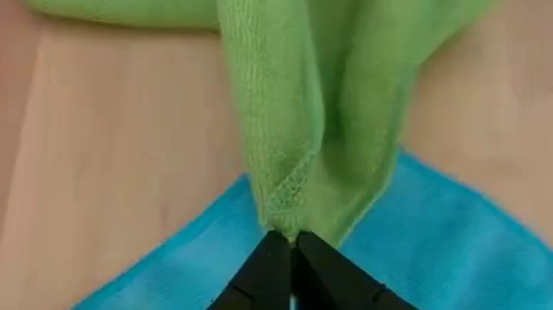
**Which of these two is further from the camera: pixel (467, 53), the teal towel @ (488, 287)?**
pixel (467, 53)

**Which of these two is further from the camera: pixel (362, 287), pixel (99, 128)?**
pixel (99, 128)

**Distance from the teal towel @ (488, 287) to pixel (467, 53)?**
11.2 cm

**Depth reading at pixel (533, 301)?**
17.3 cm

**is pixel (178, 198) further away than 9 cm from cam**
yes

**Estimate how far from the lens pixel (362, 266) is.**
17.9 cm

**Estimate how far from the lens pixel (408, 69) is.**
18.4 cm

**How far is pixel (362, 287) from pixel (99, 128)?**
16.6 cm

